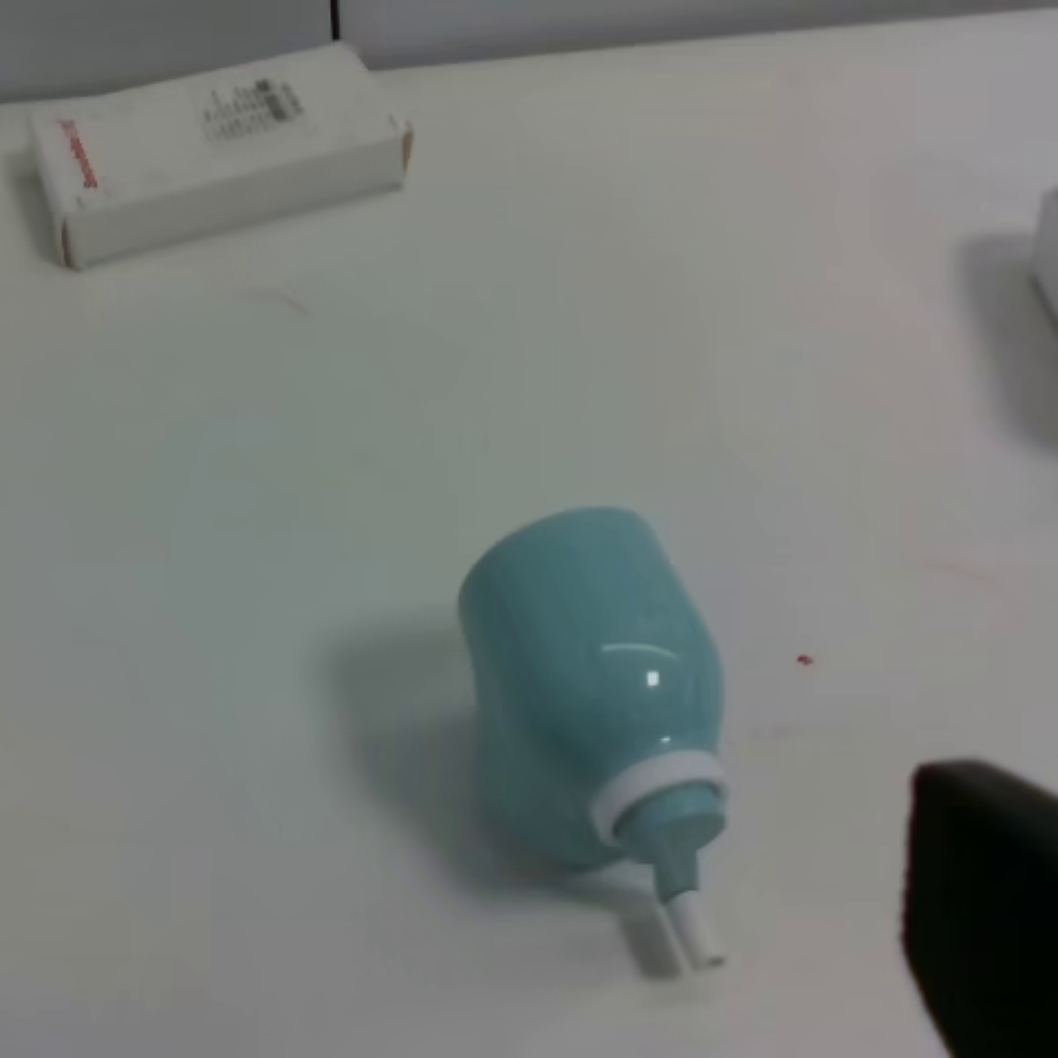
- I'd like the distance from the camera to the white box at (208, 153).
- ~22.8 in
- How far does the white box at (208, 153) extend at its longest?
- ~6.1 in
